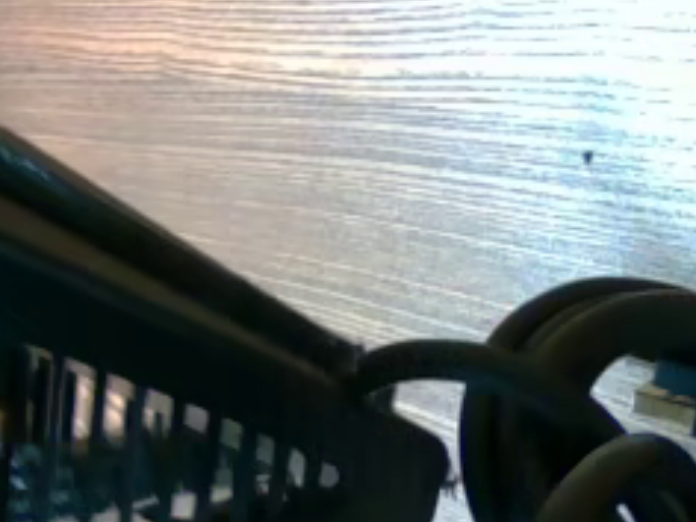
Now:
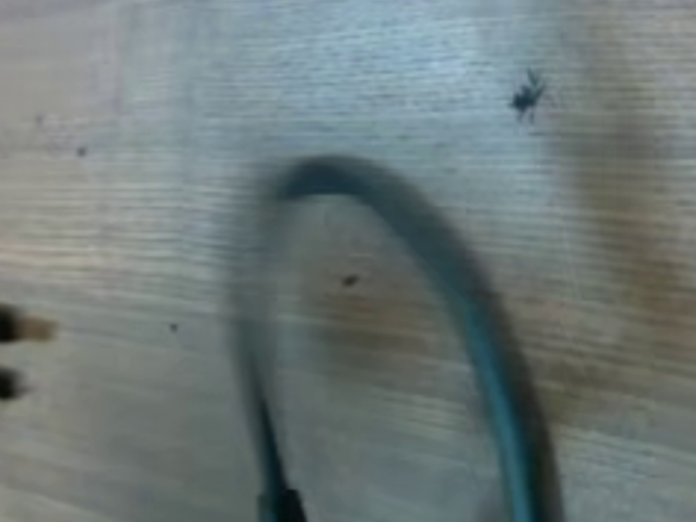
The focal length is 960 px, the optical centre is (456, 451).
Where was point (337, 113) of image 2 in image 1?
out of view
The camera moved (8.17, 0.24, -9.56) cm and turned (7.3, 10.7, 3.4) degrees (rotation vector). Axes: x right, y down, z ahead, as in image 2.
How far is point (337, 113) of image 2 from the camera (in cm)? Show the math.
Same point in image 1: out of view, so can't triangulate
Depth: about 28.5 cm
